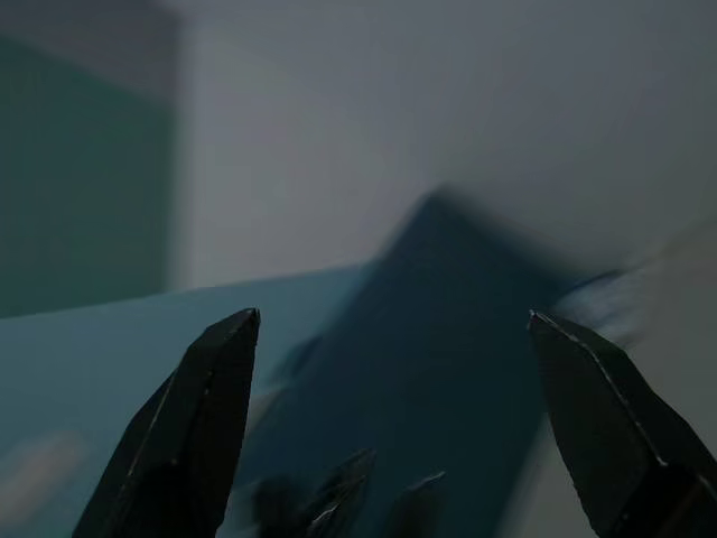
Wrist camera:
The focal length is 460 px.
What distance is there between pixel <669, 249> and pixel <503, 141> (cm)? about 37.2 centimetres
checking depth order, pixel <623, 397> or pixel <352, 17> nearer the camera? pixel <623, 397>
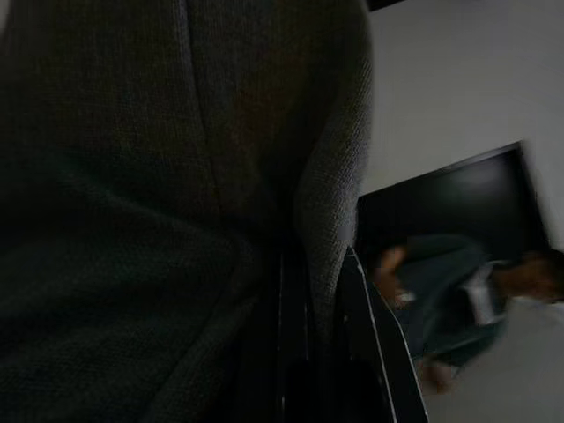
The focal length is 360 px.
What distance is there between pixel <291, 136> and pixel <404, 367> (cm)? about 6.6 centimetres
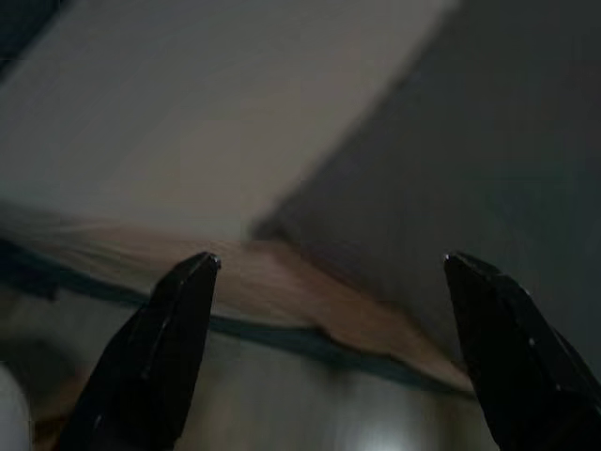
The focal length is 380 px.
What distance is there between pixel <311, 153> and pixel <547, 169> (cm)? about 21.5 centimetres
